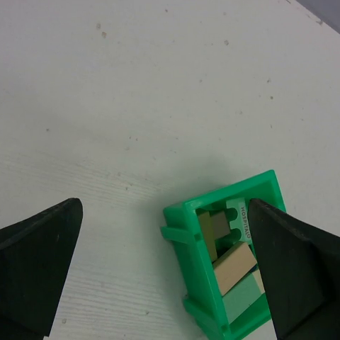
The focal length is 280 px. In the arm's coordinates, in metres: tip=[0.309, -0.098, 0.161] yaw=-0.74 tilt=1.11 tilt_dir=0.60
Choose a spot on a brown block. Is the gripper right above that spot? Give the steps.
Brown block: at (215, 229)
Going straight down, the gripper lands at: (101, 225)
Gap right in the image ≈ 0.115 m
Gap up in the image ≈ -0.005 m
Image right, in the arm's axes = (cos(yaw), sin(yaw)) = (cos(-0.74), sin(-0.74)) = (0.738, -0.674)
Image up, in the arm's axes = (-sin(yaw), cos(yaw)) = (0.674, 0.738)
Move = gap right * image right + gap up * image up = 0.115 * (0.738, -0.674) + (-0.005) * (0.674, 0.738) = (0.082, -0.081) m
Goal = tip + move = (0.309, -0.098) + (0.082, -0.081) = (0.391, -0.179) m
Length of the move = sqrt(0.082^2 + (-0.081)^2) = 0.115 m
Lined up (within 0.02 m)? 0.115 >= 0.02, so no
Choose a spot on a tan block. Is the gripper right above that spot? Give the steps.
Tan block: at (233, 265)
Going straight down, the gripper lands at: (101, 225)
Gap right in the image ≈ 0.125 m
Gap up in the image ≈ -0.040 m
Image right, in the arm's axes = (cos(yaw), sin(yaw)) = (cos(-0.74), sin(-0.74)) = (0.738, -0.674)
Image up, in the arm's axes = (-sin(yaw), cos(yaw)) = (0.674, 0.738)
Move = gap right * image right + gap up * image up = 0.125 * (0.738, -0.674) + (-0.040) * (0.674, 0.738) = (0.065, -0.114) m
Goal = tip + move = (0.309, -0.098) + (0.065, -0.114) = (0.374, -0.212) m
Length of the move = sqrt(0.065^2 + (-0.114)^2) = 0.131 m
Lined up (within 0.02 m)? 0.131 >= 0.02, so no
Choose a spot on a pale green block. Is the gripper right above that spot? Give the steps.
Pale green block: at (244, 297)
Going straight down, the gripper lands at: (101, 225)
Gap right in the image ≈ 0.142 m
Gap up in the image ≈ -0.075 m
Image right, in the arm's axes = (cos(yaw), sin(yaw)) = (cos(-0.74), sin(-0.74)) = (0.738, -0.674)
Image up, in the arm's axes = (-sin(yaw), cos(yaw)) = (0.674, 0.738)
Move = gap right * image right + gap up * image up = 0.142 * (0.738, -0.674) + (-0.075) * (0.674, 0.738) = (0.054, -0.151) m
Goal = tip + move = (0.309, -0.098) + (0.054, -0.151) = (0.363, -0.249) m
Length of the move = sqrt(0.054^2 + (-0.151)^2) = 0.160 m
Lined up (within 0.02 m)? 0.160 >= 0.02, so no
